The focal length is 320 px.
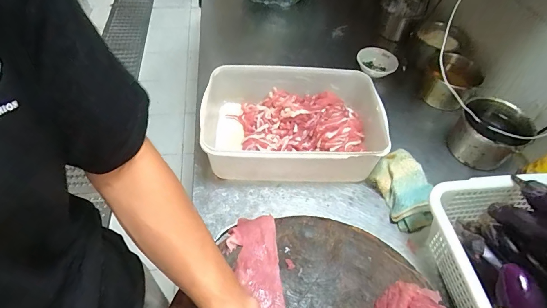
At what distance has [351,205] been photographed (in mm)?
688

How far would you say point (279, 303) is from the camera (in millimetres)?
469

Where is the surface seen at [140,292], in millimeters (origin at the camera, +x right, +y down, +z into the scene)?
(-186, 194, 451)

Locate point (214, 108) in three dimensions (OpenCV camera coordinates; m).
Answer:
(-0.151, -0.117, 0.827)

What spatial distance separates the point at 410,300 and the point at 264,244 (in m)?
0.23

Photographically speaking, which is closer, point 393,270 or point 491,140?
point 393,270

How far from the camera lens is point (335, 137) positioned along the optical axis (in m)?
0.72

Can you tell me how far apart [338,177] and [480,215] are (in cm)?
28.9

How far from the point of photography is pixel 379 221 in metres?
0.67

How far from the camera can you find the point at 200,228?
374mm

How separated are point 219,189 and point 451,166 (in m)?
0.57

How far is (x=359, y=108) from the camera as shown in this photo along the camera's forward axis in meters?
0.79

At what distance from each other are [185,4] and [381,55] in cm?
201.1

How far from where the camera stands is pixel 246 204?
677mm

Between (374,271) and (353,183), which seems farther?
(353,183)

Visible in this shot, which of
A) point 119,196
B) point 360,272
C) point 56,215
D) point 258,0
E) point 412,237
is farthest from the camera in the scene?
point 258,0

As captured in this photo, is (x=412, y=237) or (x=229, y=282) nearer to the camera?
(x=229, y=282)

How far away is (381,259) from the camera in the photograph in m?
0.53

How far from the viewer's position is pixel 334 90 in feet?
2.57

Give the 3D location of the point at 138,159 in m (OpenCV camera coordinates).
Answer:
(-0.142, 0.006, 0.340)

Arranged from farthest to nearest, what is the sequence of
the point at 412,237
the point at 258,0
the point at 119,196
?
1. the point at 258,0
2. the point at 412,237
3. the point at 119,196

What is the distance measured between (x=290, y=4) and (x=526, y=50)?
74.2cm

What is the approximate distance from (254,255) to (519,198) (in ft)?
1.71
